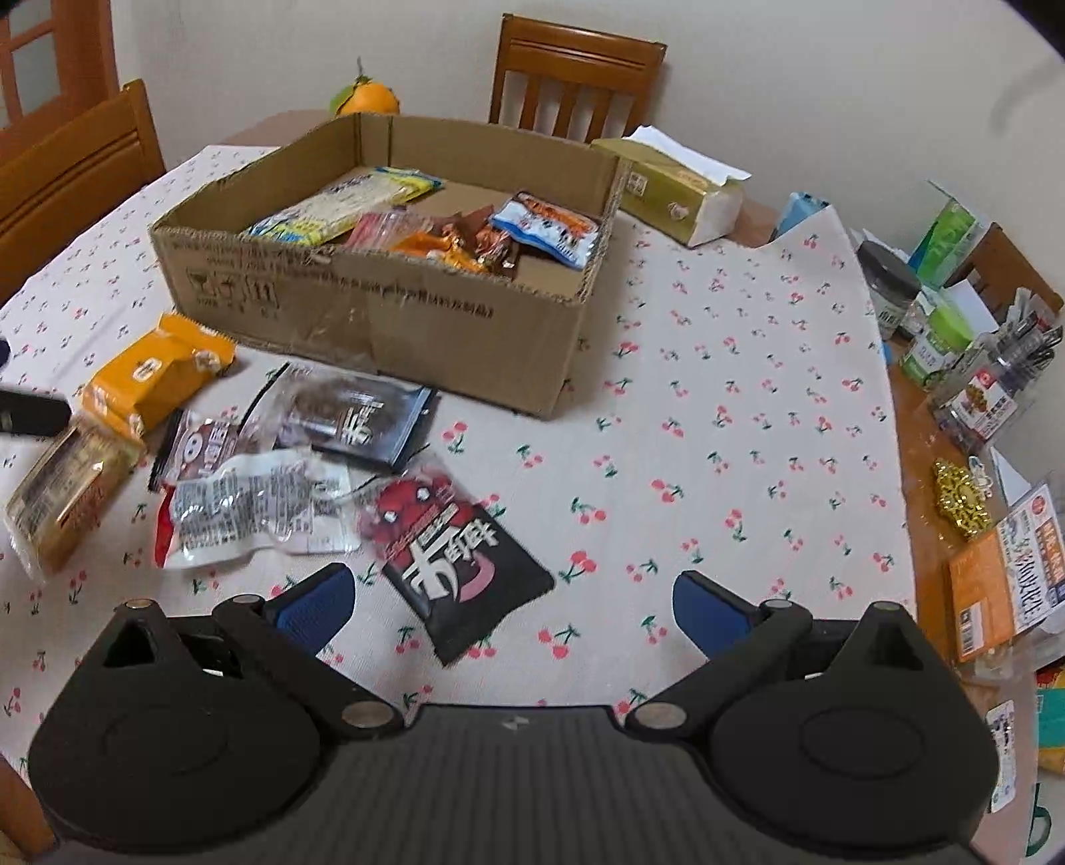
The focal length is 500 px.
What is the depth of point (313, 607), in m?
0.11
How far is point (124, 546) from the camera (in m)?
0.18
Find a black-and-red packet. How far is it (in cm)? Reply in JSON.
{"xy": [459, 559], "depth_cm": 19.1}
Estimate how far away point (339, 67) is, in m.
1.02
